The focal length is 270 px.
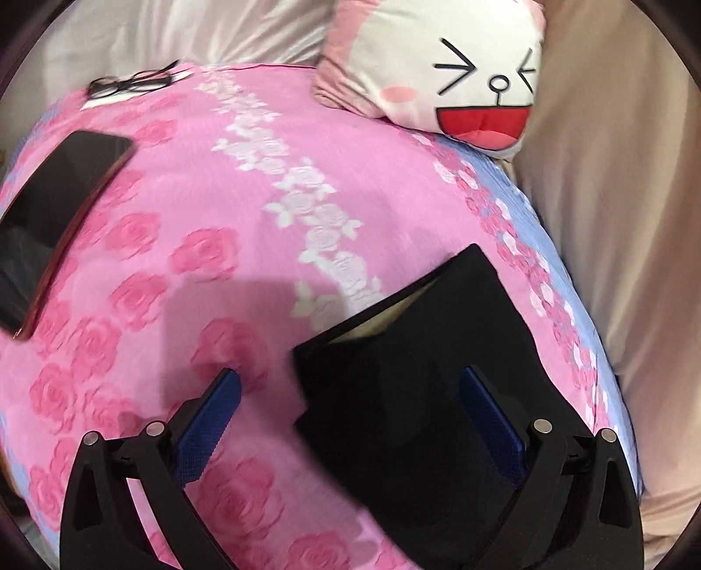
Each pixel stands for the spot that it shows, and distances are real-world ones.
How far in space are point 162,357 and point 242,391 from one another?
0.041 meters

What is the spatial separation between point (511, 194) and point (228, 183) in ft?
1.456

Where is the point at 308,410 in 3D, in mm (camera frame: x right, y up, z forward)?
(-21, -53, 113)

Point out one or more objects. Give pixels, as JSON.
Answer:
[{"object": "cat-face pillow", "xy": [443, 66]}, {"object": "dark phone", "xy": [53, 211]}]

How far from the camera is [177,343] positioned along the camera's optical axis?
103mm

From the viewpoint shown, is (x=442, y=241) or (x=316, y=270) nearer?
(x=316, y=270)

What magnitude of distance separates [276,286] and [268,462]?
0.088m

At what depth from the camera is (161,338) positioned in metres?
0.100

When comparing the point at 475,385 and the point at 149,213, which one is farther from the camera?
the point at 149,213

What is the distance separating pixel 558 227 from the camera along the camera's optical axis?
0.368 metres

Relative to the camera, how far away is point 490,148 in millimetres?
363

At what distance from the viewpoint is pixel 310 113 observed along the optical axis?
24.5cm

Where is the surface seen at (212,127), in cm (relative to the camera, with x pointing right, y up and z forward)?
(-12.1, 14.0, 17.4)

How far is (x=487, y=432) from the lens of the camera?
0.273ft

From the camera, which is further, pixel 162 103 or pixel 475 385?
pixel 162 103

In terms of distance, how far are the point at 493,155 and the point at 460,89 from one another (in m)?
0.185

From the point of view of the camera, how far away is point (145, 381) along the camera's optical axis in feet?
0.287

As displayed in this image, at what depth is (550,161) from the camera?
32.5 cm
